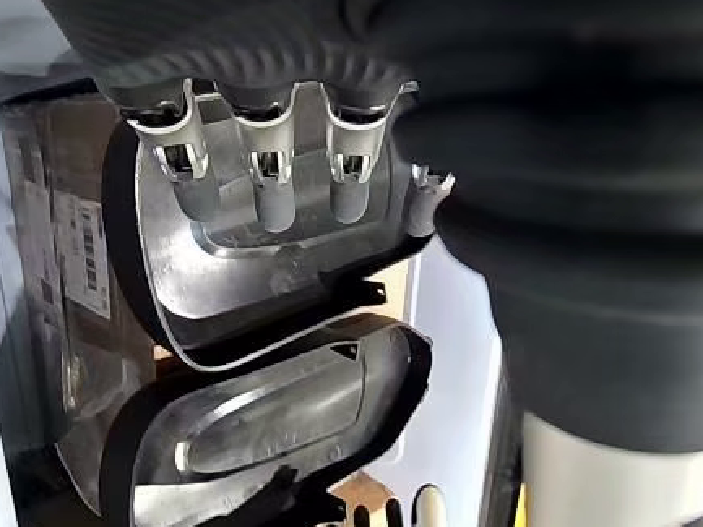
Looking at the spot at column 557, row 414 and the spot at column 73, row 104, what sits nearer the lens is the spot at column 557, row 414.
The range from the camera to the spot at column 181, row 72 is 8.9 centimetres.
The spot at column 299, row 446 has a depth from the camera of 33.0 centimetres.
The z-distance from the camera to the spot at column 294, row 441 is 32.7 centimetres.
